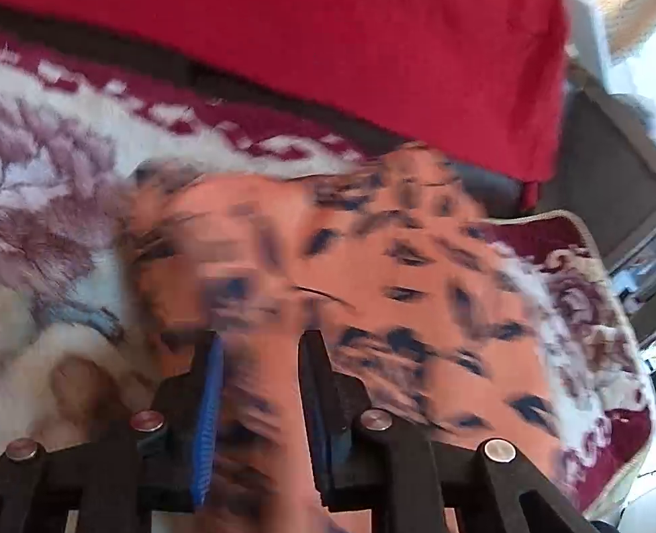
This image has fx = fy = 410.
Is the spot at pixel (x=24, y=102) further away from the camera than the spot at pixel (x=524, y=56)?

no

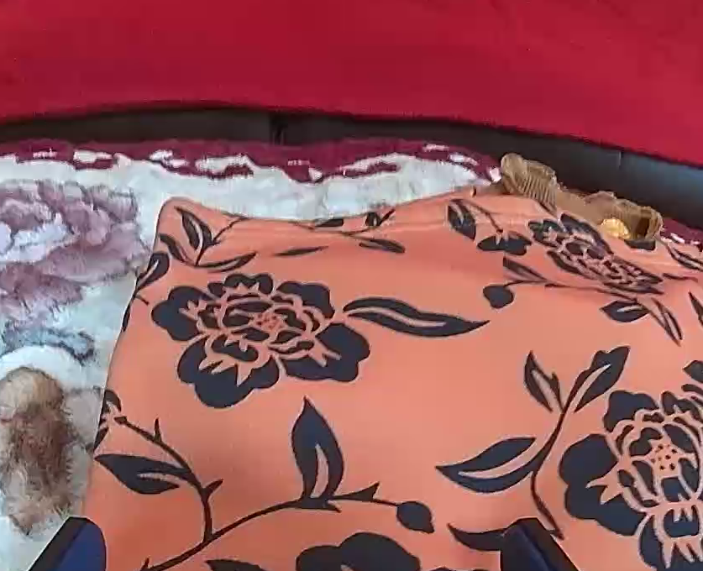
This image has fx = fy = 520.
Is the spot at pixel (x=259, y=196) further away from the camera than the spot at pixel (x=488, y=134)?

no

